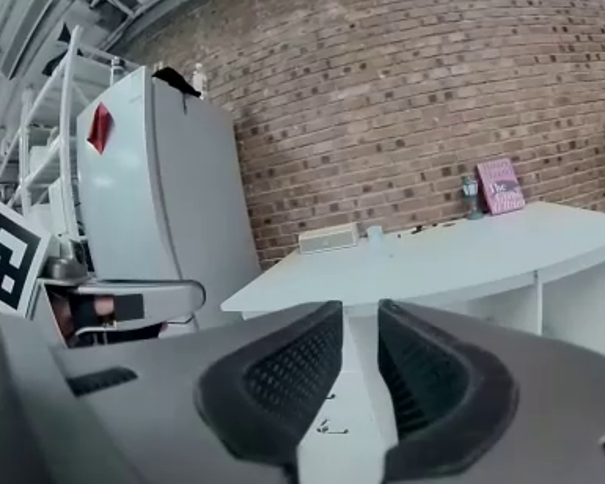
Comparing the point at <568, 211> with the point at <484, 190>, the nearer to the camera is the point at <568, 211>.
The depth of the point at <212, 13> is 107.5 centimetres.
The camera sees the point at <337, 106> at a depth of 98.8 centimetres.
